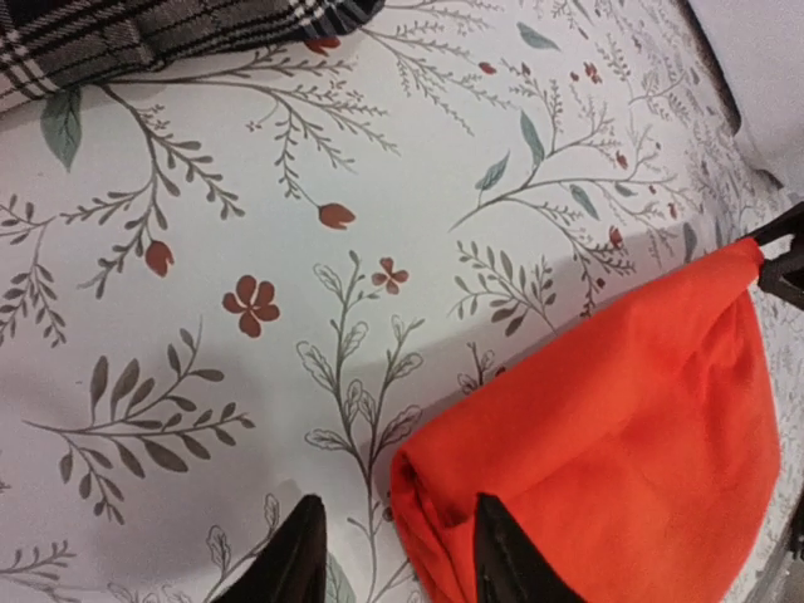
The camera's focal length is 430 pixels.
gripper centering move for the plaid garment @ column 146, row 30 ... Left: 72 millimetres / up: 116 millimetres
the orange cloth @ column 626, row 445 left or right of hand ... Right
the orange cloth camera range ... 157 millimetres
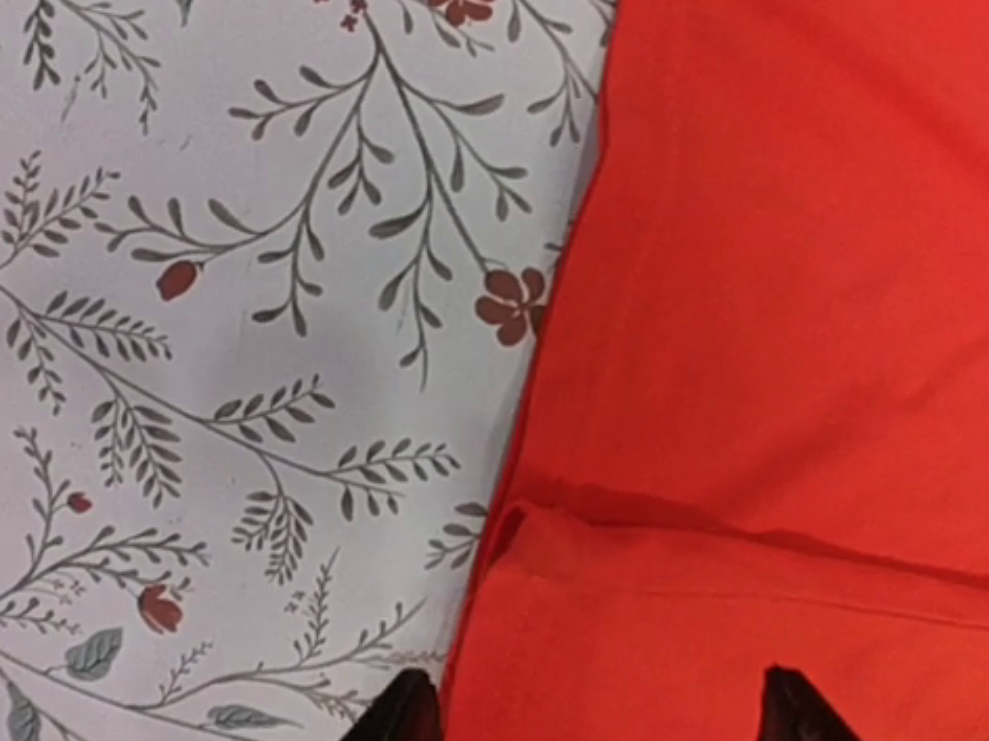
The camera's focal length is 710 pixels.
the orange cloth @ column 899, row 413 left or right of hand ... Right
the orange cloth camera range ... 183 millimetres
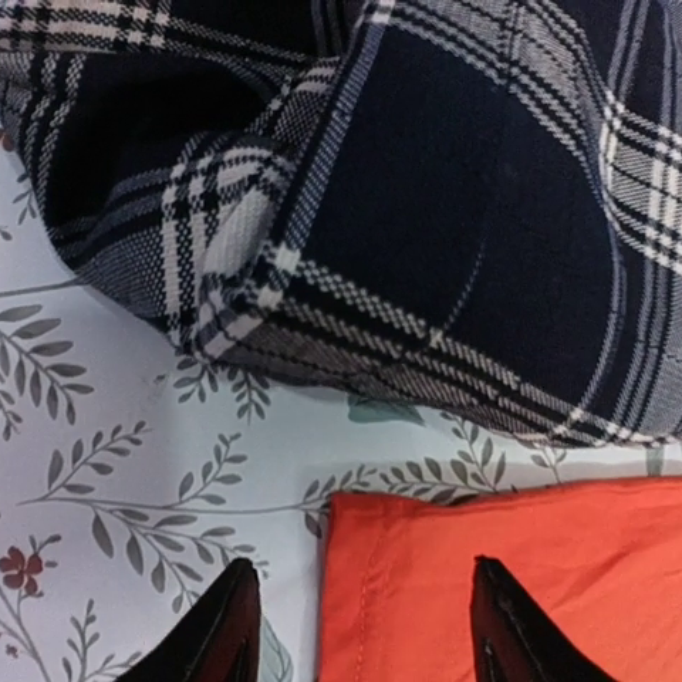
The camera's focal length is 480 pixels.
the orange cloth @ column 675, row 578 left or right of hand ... Right
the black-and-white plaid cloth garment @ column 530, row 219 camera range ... 76 millimetres
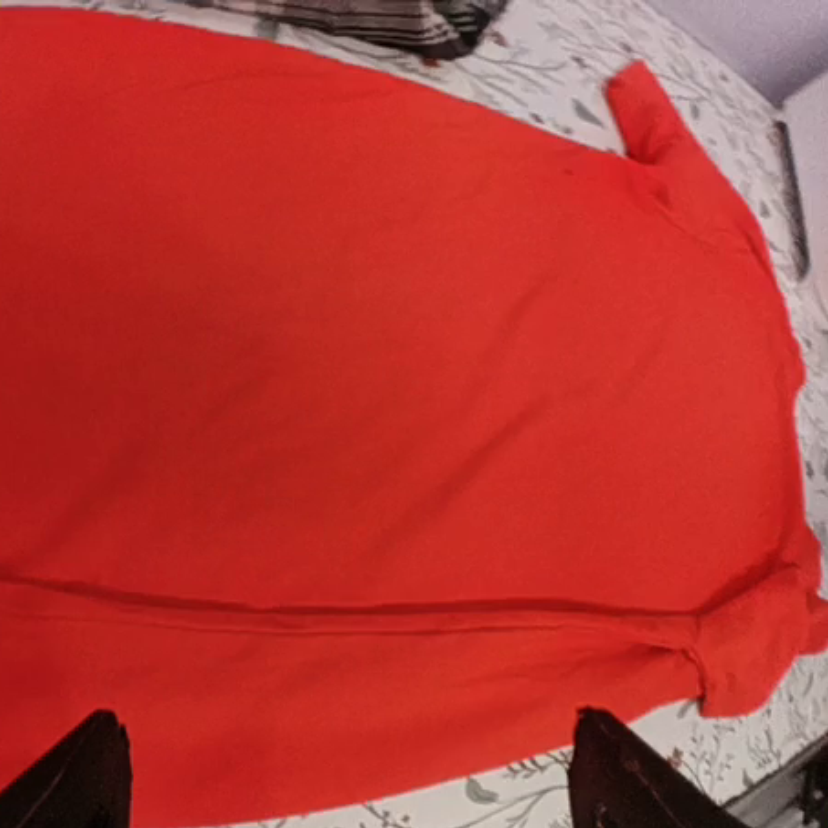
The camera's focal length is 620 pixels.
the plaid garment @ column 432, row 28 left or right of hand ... Right
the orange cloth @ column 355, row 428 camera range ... 256 millimetres
